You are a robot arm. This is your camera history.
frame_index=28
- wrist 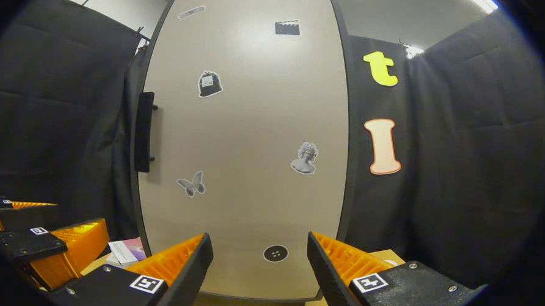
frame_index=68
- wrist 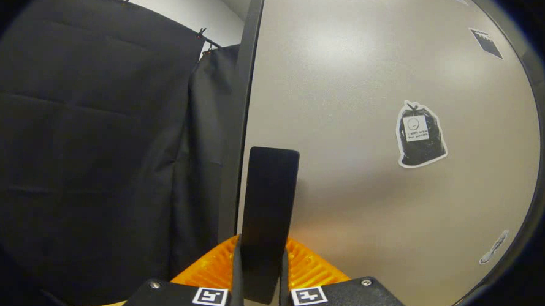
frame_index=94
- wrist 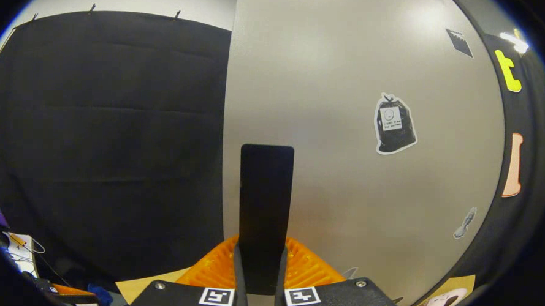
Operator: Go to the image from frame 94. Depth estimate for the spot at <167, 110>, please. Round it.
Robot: Close to 0.53 m.
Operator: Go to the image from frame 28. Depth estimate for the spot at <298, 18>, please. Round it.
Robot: The spot at <298, 18> sits about 0.30 m away.
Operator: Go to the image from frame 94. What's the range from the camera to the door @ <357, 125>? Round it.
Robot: Approximately 0.14 m.
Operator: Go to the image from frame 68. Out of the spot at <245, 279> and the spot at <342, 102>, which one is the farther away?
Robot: The spot at <342, 102> is further.
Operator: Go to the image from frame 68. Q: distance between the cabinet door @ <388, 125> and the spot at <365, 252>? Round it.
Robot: Somewhere around 0.12 m.
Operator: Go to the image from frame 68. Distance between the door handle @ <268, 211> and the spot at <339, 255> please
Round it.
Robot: Estimated: 0.08 m.
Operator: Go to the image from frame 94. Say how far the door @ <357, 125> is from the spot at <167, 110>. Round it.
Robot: Just about 0.56 m.
